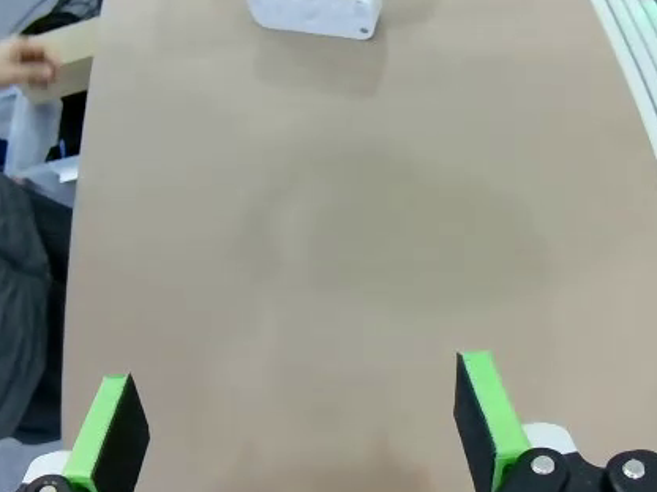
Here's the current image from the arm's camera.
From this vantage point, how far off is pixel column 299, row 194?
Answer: Approximately 0.537 metres.
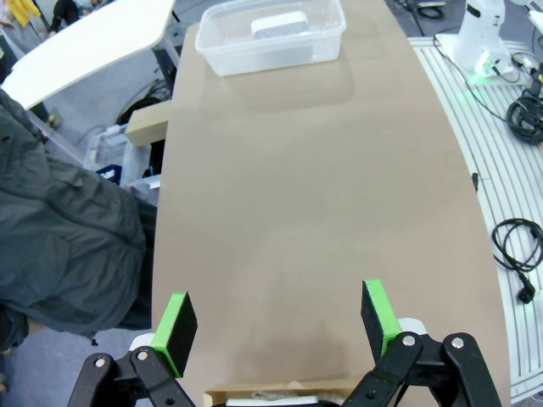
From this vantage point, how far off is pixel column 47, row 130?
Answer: Approximately 1.451 metres.
